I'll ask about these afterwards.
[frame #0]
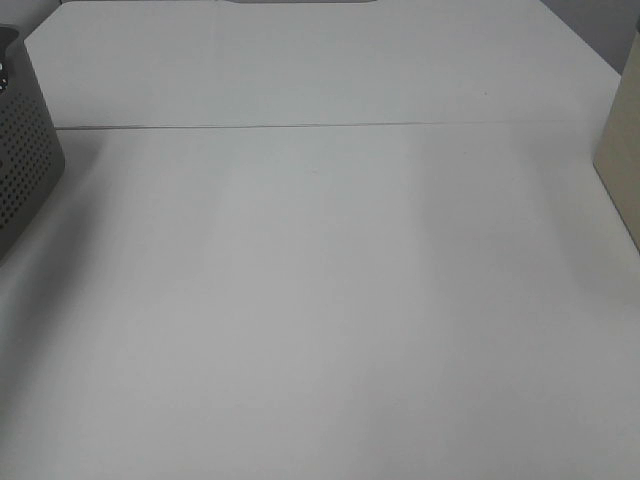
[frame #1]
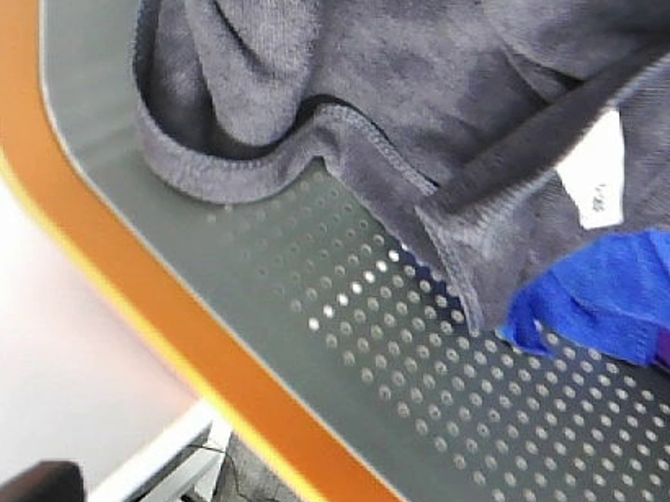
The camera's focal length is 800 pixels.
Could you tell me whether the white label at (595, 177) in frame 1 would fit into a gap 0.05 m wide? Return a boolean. true
